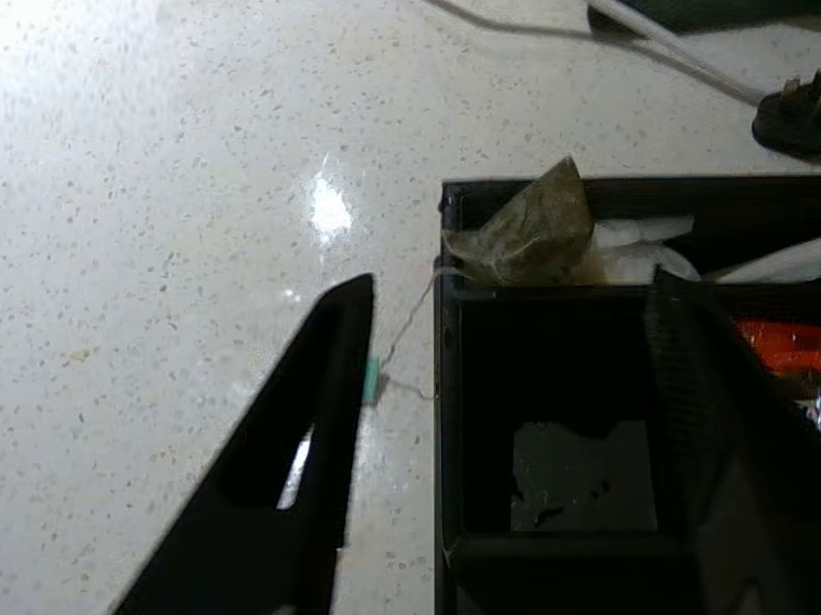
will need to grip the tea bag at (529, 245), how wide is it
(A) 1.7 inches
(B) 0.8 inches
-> A
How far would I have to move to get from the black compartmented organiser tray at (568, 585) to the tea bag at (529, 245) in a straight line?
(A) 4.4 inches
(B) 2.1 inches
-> A
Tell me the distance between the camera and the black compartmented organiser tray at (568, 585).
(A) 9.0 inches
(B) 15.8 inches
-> A
